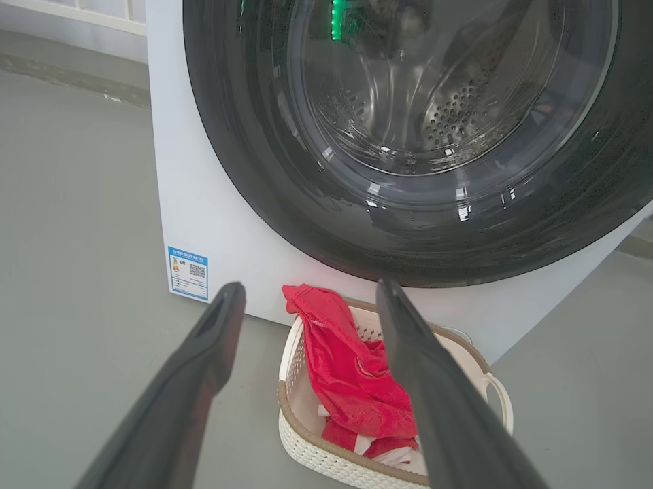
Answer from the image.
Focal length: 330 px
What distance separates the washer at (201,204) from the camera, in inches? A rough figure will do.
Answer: approx. 17 inches
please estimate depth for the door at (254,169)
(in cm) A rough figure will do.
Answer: approx. 36 centimeters
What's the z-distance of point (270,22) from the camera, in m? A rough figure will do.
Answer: approx. 0.30 meters
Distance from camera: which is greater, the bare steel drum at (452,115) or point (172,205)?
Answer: point (172,205)
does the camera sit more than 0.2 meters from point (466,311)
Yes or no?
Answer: yes
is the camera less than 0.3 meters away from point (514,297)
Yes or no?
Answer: no
